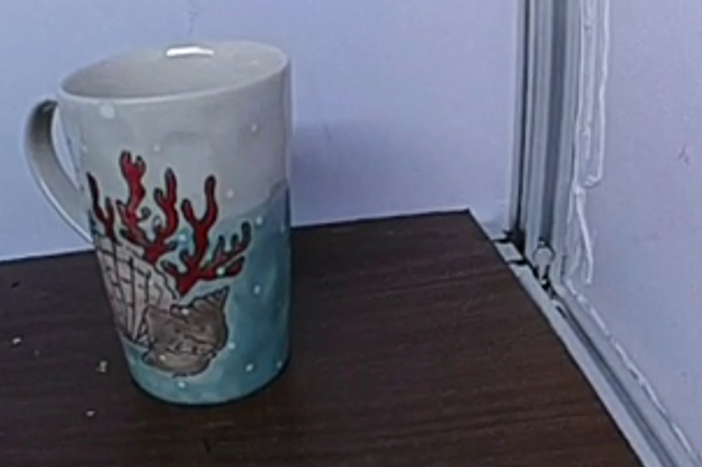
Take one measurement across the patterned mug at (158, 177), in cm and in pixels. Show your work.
True size ≈ 15.3 cm
Edges: (158, 49), (158, 396)
Apparent size = 396 - 49 = 347 px
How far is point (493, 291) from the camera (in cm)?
40.1
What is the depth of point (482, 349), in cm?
35.8
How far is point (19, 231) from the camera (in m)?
0.48
